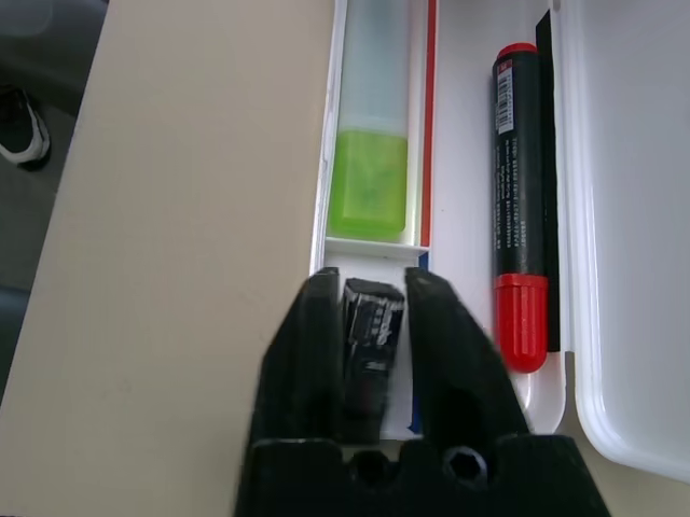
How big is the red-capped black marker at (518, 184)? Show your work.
Actual size ≈ 12.4 cm
Edge pixels: (516, 43), (522, 372)
Size in the image = √((522 - 516)² + (372 - 43)²) = 329 px
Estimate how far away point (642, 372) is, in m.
0.121
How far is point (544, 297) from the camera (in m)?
0.145
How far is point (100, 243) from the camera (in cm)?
14.7
